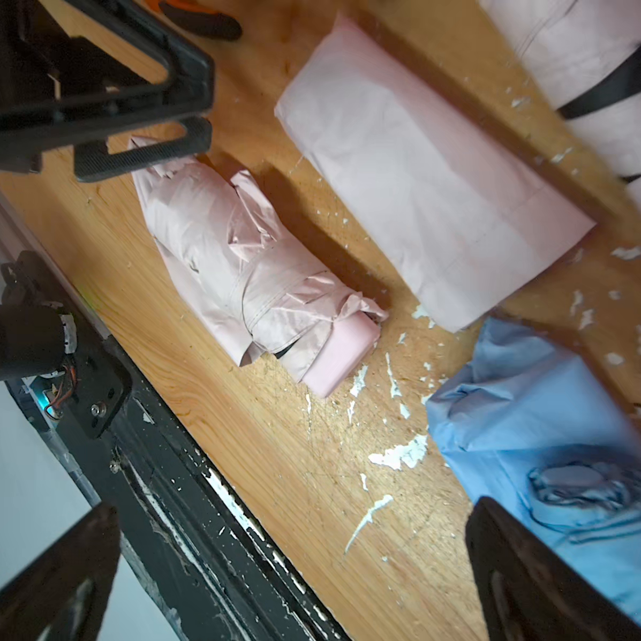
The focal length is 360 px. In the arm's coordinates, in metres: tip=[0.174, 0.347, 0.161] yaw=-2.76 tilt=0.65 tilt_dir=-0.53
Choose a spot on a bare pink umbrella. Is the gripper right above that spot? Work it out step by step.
Bare pink umbrella: pixel (255, 267)
Where the gripper would land: (397, 408)
Error right in the picture ≈ -0.073 m
Error up in the picture ≈ 0.080 m
Picture right, in the arm's axes = (cos(yaw), sin(yaw)) = (cos(-2.76), sin(-2.76)) = (-0.928, -0.372)
Picture up, in the arm's axes = (-sin(yaw), cos(yaw)) = (0.372, -0.928)
Move = error right × picture right + error up × picture up = -0.073 × (-0.928, -0.372) + 0.080 × (0.372, -0.928) = (0.098, -0.047) m
Goal = tip + move = (0.174, 0.347) + (0.098, -0.047) = (0.272, 0.300) m
Distance to move = √(0.098² + (-0.047)²) = 0.109 m
Lined up (within 0.02 m)? 0.109 ≥ 0.02, so no
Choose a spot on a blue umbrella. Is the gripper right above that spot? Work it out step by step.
Blue umbrella: pixel (600, 500)
Where the gripper would land: (397, 408)
Error right in the picture ≈ 0.089 m
Error up in the picture ≈ -0.017 m
Picture right, in the arm's axes = (cos(yaw), sin(yaw)) = (cos(-2.76), sin(-2.76)) = (-0.928, -0.372)
Picture up, in the arm's axes = (-sin(yaw), cos(yaw)) = (0.372, -0.928)
Move = error right × picture right + error up × picture up = 0.089 × (-0.928, -0.372) + (-0.017) × (0.372, -0.928) = (-0.089, -0.017) m
Goal = tip + move = (0.174, 0.347) + (-0.089, -0.017) = (0.085, 0.330) m
Distance to move = √((-0.089)² + (-0.017)²) = 0.091 m
Lined up (within 0.02 m)? 0.091 ≥ 0.02, so no
